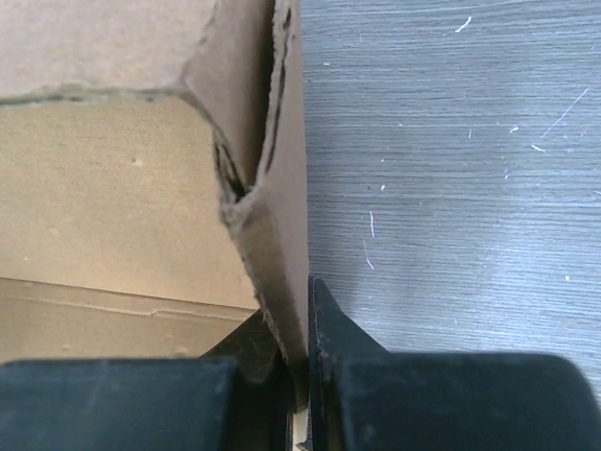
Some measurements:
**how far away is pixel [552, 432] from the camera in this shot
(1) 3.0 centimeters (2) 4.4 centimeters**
1

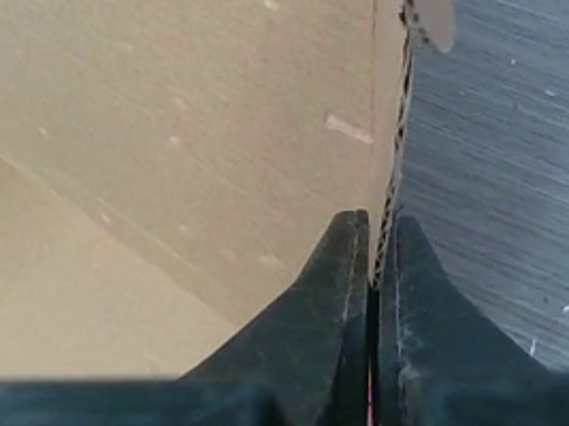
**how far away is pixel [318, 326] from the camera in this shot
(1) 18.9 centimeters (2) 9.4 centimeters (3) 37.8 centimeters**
2

